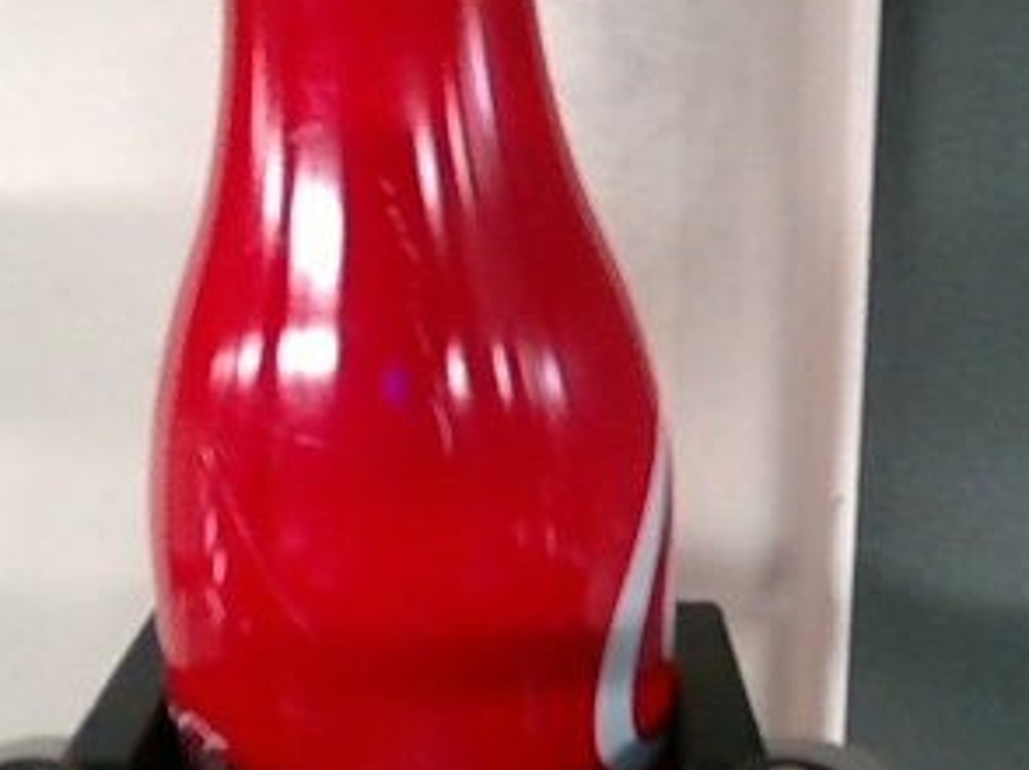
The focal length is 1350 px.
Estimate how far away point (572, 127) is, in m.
0.191
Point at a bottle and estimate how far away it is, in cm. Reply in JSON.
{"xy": [407, 414], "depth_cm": 10.8}
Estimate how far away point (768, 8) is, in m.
0.185
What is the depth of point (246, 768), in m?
0.116
